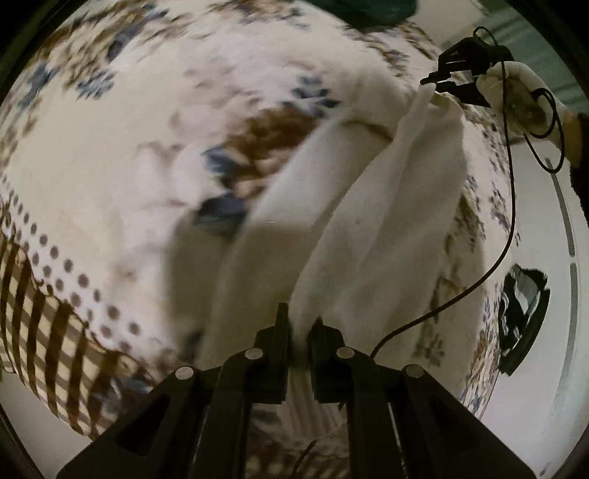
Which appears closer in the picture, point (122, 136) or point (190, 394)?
point (190, 394)

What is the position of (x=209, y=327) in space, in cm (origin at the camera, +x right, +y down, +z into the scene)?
(-5.9, 5.3, 14.1)

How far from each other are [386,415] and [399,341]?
18.0 cm

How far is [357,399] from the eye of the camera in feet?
0.168

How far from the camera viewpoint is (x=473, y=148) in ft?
1.432

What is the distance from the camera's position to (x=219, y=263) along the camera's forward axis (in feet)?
0.494

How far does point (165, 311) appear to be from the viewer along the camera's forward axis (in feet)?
0.425

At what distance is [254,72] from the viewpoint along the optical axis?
18.1 cm

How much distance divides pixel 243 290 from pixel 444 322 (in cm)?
27.8

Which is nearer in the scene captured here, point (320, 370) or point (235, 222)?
point (320, 370)

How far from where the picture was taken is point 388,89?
28.2 cm

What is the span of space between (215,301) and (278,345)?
0.082 metres

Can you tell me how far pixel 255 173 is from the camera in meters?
0.169

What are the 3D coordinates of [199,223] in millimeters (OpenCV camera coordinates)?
(-67, -18, 147)

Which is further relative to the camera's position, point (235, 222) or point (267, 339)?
point (235, 222)

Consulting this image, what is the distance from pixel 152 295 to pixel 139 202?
0.065 m

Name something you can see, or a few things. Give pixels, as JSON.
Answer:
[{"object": "white garment", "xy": [387, 228]}, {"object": "black cable", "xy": [513, 207]}, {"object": "floral bedspread", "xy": [92, 177]}]

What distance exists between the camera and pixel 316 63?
221 mm
